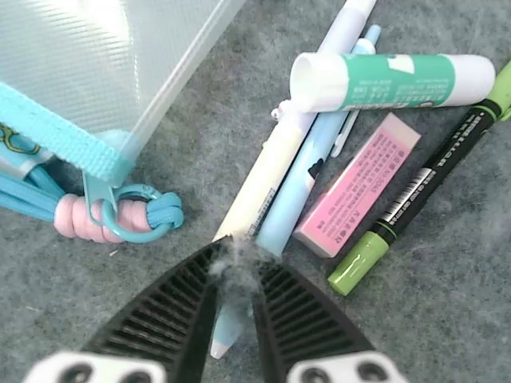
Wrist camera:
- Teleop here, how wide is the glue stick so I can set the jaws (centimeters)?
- 1.9 cm
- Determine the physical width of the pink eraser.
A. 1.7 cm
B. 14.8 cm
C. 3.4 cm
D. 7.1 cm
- A.
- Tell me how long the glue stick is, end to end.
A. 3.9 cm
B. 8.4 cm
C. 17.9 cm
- B.
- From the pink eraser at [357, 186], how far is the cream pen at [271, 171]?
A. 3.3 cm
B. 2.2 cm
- A.
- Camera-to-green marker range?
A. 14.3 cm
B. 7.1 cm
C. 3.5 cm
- A.
